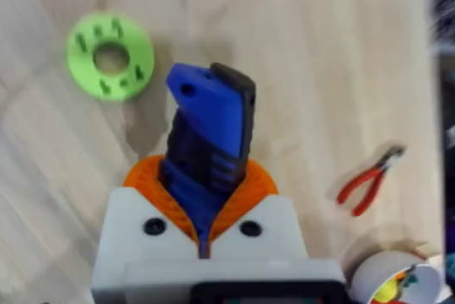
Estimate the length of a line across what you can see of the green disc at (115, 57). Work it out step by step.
True size ≈ 8.7 cm
Opposite edges: (66, 57), (153, 57)
Size in the image = 153 - 66 = 87 px
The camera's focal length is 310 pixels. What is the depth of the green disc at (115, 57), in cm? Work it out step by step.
Distance from the camera = focal length · true size / size in the image = 310 · 8.7 / 87 = 31.0 cm
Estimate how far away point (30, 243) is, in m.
0.39
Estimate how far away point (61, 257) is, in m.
0.41
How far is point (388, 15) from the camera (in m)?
0.41
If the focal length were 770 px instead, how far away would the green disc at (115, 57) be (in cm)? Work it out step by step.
Distance from the camera = focal length · true size / size in the image = 770 · 8.7 / 87 = 77.0 cm
